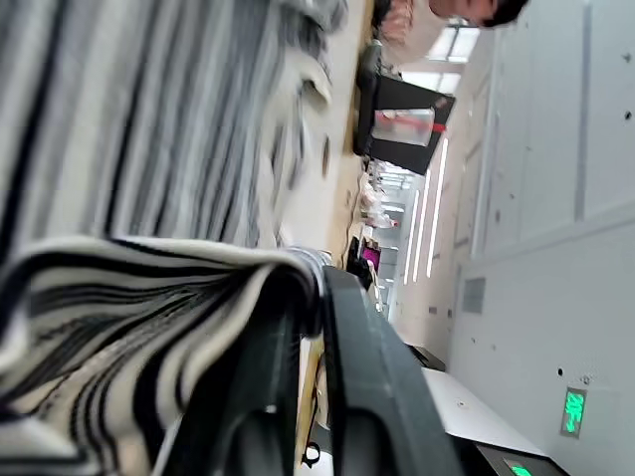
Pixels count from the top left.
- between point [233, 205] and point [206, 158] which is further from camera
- Point [233, 205].
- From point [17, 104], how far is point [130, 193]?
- Roughly 3.6 cm.
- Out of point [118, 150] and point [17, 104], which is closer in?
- Point [17, 104].
